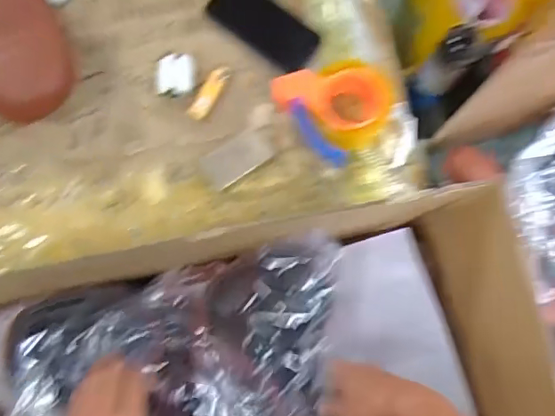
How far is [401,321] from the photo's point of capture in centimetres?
70.6

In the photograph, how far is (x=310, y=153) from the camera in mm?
697

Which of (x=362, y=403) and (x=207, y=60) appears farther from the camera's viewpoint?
(x=207, y=60)

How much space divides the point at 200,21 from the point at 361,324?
0.477 meters

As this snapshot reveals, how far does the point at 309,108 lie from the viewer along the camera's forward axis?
2.199 feet

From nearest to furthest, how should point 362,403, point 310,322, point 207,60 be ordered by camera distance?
point 362,403, point 310,322, point 207,60

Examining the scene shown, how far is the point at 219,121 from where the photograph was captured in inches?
28.38

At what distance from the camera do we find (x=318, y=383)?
0.648 metres

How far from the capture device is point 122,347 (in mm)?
677

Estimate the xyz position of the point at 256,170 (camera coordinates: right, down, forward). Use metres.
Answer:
(-0.028, -0.051, 0.694)

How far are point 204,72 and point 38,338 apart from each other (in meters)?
0.414

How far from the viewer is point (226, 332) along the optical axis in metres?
0.670

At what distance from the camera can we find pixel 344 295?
0.720 meters

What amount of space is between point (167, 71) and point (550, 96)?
483 millimetres

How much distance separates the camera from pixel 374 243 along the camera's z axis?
2.356ft

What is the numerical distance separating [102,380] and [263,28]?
56.1 cm

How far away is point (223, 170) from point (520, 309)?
0.394 m

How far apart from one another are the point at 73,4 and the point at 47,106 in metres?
0.146

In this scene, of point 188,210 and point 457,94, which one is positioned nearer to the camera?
point 188,210

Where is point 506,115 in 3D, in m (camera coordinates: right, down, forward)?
(0.279, -0.114, 0.652)

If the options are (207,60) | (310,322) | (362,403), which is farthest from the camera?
(207,60)

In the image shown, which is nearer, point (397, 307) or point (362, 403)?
point (362, 403)

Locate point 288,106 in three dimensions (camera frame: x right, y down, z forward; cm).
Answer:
(1.4, -13.4, 68.5)
